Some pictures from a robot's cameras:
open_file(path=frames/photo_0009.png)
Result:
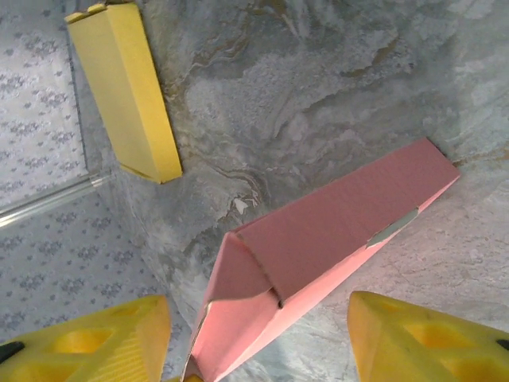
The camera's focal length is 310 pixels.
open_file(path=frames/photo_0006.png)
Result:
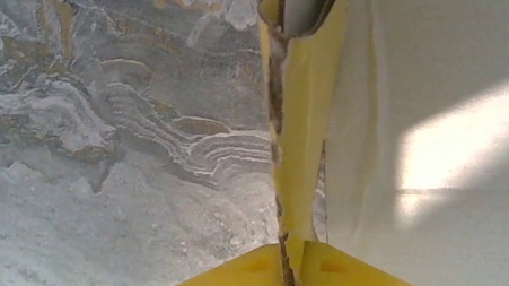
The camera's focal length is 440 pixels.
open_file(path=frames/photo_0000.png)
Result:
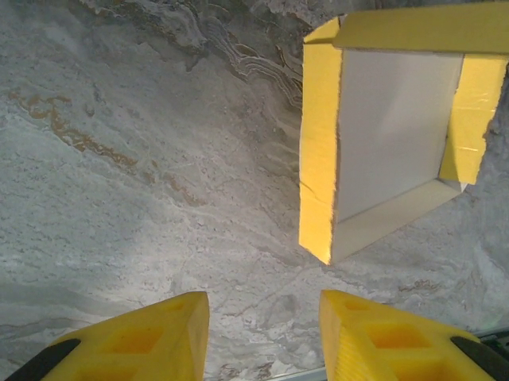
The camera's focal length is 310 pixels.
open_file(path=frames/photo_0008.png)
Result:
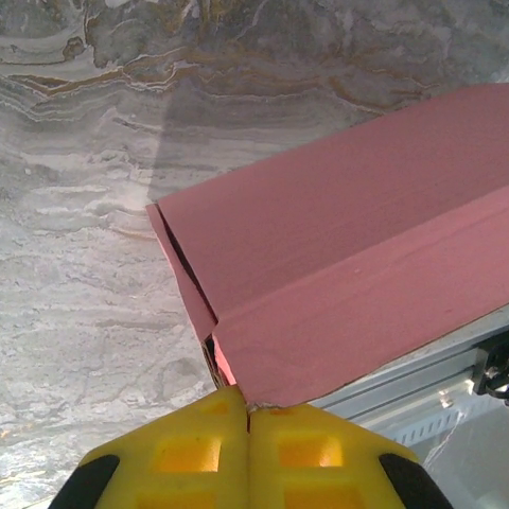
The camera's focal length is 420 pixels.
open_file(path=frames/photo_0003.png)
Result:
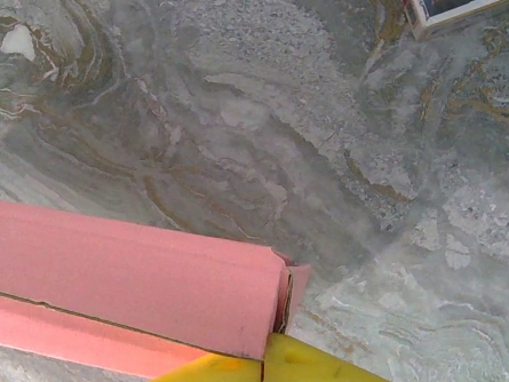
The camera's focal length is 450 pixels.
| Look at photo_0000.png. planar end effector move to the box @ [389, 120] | Right: 0.103m, then up: 0.015m. |
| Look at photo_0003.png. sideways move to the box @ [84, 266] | Left: 0.040m. |
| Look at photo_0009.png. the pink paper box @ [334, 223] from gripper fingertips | 0.049m. |
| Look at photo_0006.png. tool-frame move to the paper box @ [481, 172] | Right: 0.054m, then up: 0.001m, then forward: 0.036m. |
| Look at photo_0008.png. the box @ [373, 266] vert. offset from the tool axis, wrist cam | Up: 0.020m. |
